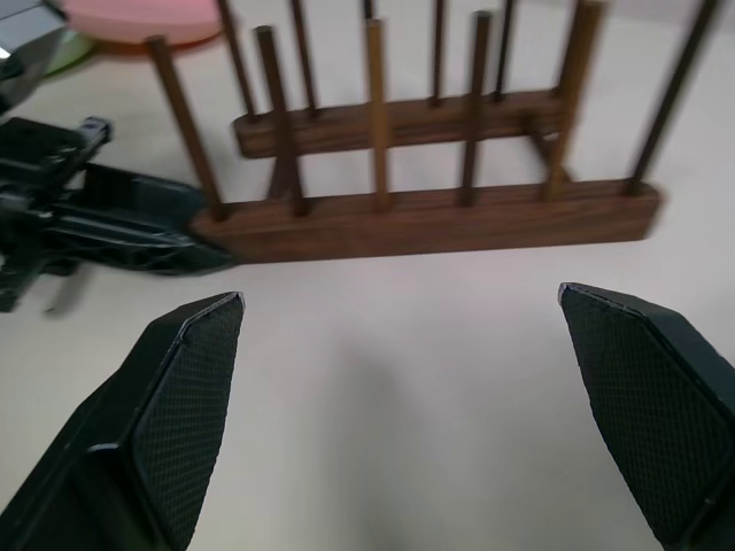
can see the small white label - no
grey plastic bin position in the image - can't see any grey plastic bin
extra depth of the spot at pixel x=467, y=239 over the spot at pixel x=371, y=424 - 5 centimeters
rack pixel - x=438, y=218
farther of the spot at pixel x=302, y=527 and the spot at pixel x=341, y=215 - the spot at pixel x=341, y=215
